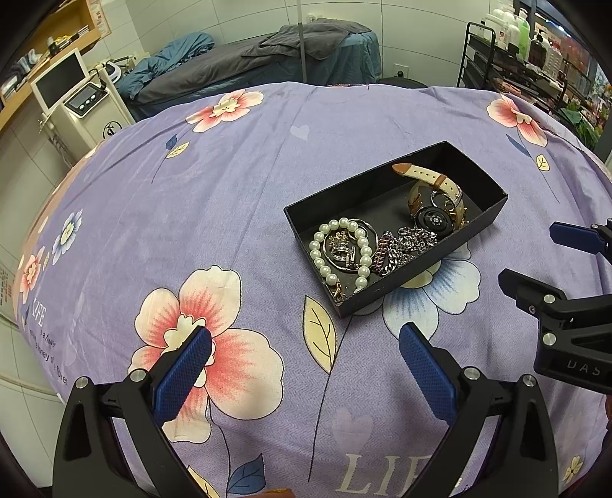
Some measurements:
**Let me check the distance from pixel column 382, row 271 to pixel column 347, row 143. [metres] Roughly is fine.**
About 0.19 metres, straight-line.

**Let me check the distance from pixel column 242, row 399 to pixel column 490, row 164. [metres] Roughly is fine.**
About 0.38 metres, straight-line.

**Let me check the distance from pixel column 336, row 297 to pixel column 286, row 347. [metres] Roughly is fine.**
About 0.06 metres, straight-line.

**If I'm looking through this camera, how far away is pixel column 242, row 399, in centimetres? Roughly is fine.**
Approximately 15 centimetres.

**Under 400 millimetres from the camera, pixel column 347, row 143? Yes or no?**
yes

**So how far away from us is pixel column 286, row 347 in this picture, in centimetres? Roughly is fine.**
17 centimetres.

